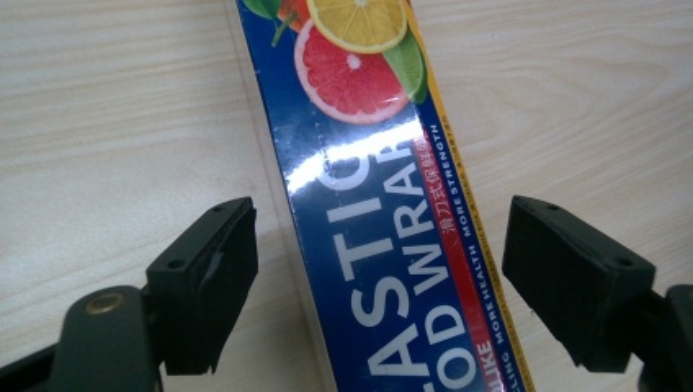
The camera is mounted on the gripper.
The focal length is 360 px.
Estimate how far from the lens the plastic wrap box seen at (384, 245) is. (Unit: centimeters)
Roughly 8.7 cm.

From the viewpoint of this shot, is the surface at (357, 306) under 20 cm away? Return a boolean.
True

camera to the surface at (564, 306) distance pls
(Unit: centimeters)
Roughly 7.4 cm.

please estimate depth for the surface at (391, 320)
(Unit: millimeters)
Roughly 85 mm.

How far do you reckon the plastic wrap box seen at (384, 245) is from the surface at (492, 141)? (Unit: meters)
Roughly 0.104 m.

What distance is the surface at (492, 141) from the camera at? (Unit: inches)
Roughly 6.5 in.

